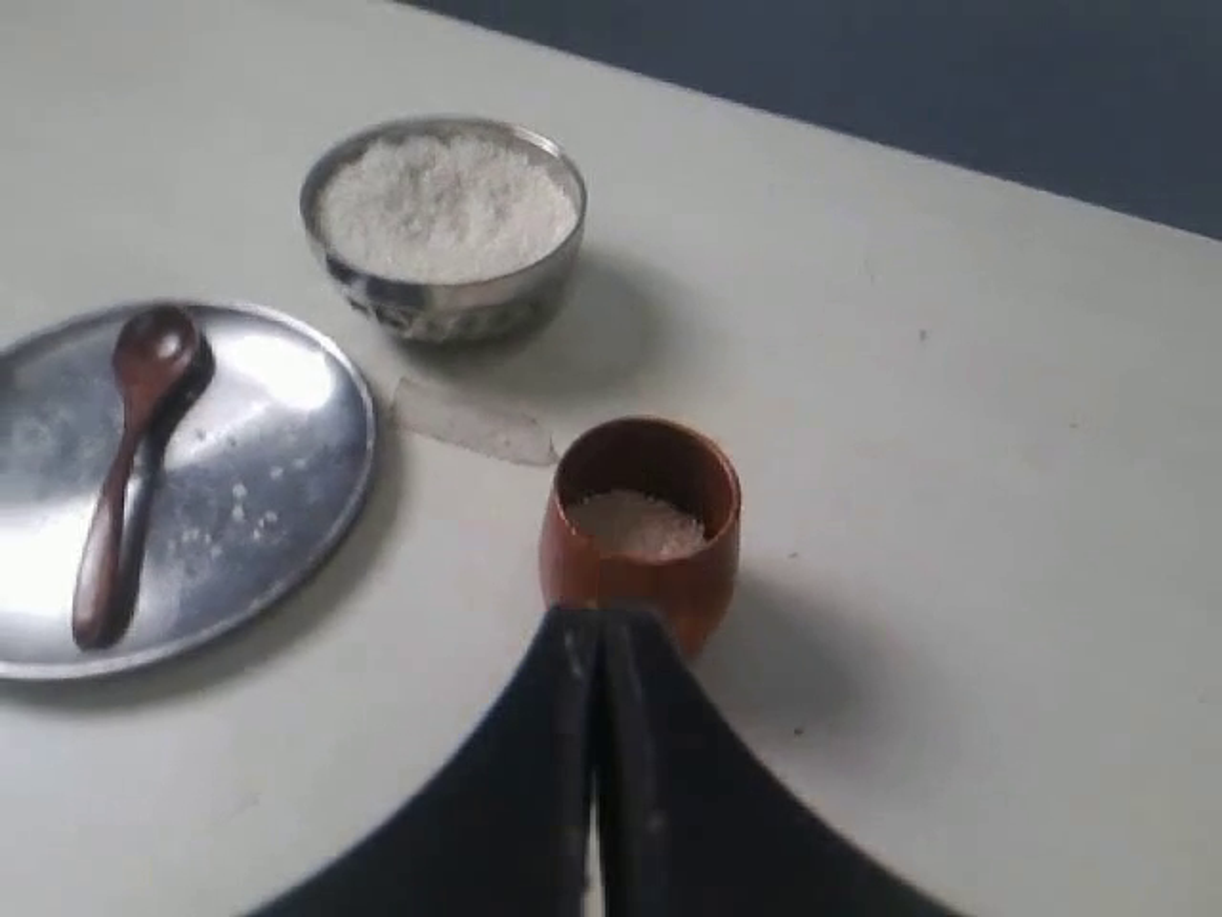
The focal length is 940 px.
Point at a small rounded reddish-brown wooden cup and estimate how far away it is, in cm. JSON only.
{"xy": [652, 457], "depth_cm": 36.1}
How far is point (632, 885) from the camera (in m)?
0.066
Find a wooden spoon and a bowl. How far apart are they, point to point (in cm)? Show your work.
Wooden spoon: at (159, 344), depth ≈ 45.1 cm
Bowl: at (478, 310), depth ≈ 42.9 cm
Gap in the image plane ≈ 15.5 cm
Depth gap = 45.1 - 42.9 = 2.2 cm
Total distance = √(gap in the image plane² + depth gap²) = √(15.5² + 2.2²) = 15.7 cm
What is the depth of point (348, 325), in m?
0.489
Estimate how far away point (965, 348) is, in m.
0.499
